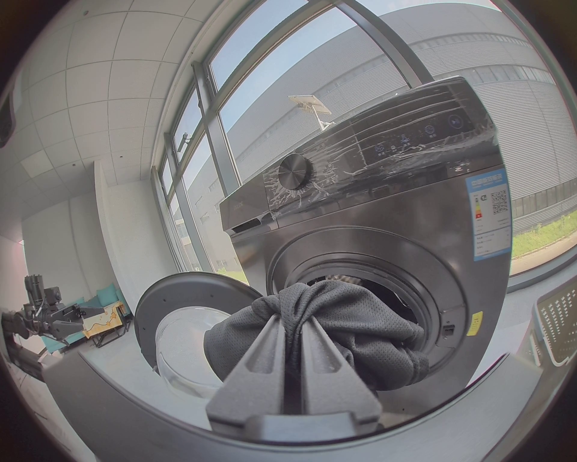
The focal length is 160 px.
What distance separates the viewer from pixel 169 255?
2828mm

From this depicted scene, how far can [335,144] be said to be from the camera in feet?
0.663

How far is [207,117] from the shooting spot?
1.203 meters

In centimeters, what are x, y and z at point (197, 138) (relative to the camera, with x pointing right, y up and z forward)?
(-112.3, 113.4, 157.7)

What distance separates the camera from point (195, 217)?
7.227ft

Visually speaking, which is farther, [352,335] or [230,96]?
[230,96]

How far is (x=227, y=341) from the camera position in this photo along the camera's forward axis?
0.078m

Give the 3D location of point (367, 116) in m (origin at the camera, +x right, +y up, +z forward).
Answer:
(0.105, 0.154, 0.167)

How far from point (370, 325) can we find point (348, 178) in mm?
179

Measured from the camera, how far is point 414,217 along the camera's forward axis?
16.7cm

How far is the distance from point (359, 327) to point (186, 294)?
39.3cm

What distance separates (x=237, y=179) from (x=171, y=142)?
6.921ft

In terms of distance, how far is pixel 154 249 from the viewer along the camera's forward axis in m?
2.638

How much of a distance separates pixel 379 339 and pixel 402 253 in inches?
6.64

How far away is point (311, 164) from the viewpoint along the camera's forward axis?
0.753ft

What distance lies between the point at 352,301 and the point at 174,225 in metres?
3.811

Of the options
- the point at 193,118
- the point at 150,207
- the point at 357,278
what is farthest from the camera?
the point at 150,207

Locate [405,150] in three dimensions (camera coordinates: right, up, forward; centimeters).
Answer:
(13.8, 9.4, 14.6)

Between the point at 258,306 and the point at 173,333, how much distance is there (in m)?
0.413

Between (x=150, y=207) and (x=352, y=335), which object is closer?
(x=352, y=335)

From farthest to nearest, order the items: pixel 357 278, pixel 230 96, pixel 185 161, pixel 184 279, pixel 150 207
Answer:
1. pixel 150 207
2. pixel 185 161
3. pixel 230 96
4. pixel 184 279
5. pixel 357 278

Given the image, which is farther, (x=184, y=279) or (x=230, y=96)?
(x=230, y=96)

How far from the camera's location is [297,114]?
2.832ft
